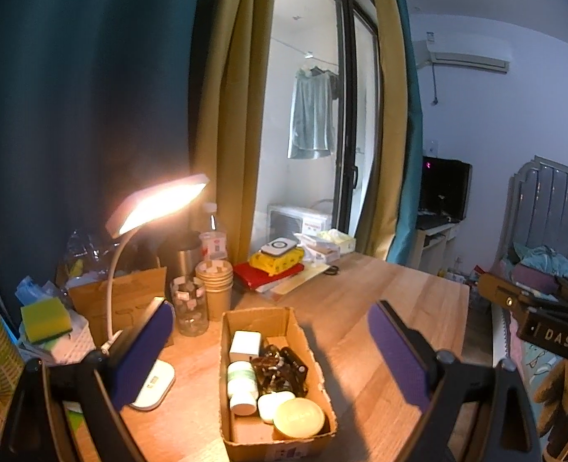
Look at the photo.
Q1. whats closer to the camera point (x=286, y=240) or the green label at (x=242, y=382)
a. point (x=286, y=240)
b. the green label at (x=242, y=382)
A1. b. the green label at (x=242, y=382)

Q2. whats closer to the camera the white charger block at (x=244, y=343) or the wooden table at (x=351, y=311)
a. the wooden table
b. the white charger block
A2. b. the white charger block

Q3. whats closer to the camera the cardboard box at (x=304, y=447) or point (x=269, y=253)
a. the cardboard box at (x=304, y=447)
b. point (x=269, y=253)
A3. a. the cardboard box at (x=304, y=447)

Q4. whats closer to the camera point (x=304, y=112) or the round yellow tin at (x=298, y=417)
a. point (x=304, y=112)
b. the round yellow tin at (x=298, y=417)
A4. b. the round yellow tin at (x=298, y=417)

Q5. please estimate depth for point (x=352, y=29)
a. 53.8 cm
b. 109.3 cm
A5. b. 109.3 cm

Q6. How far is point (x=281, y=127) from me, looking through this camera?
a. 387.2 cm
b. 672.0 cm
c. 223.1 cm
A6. c. 223.1 cm

